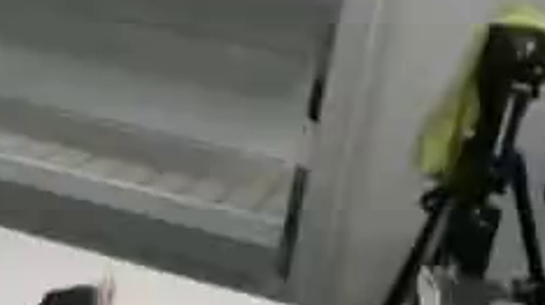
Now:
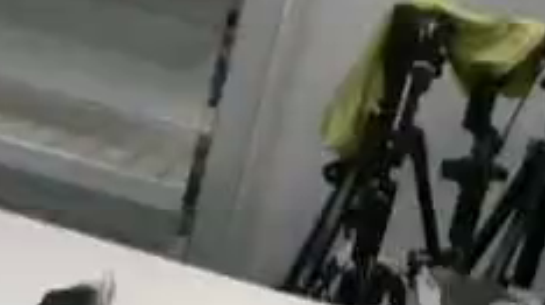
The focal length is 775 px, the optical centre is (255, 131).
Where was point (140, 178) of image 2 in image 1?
[237, 214]
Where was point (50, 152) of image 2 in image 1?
[143, 190]
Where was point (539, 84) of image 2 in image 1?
out of view
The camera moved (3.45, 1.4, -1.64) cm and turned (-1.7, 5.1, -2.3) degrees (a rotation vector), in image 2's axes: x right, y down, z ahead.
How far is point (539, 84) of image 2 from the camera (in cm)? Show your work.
In image 1: out of view, so can't triangulate
Depth by eye ~ 124.3 cm
